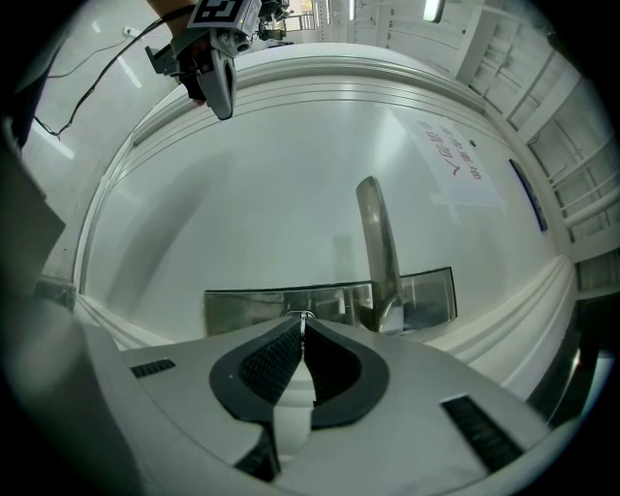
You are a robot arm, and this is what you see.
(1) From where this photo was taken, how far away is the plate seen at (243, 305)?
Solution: around 16.2 centimetres
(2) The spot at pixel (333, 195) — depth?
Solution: around 20.1 centimetres
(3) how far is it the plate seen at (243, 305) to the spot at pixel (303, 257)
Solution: around 9.5 centimetres
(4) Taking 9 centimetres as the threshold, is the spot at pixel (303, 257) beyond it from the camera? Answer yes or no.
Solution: yes
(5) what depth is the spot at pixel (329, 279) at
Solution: around 16.9 centimetres
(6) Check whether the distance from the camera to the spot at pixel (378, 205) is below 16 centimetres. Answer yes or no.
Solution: yes
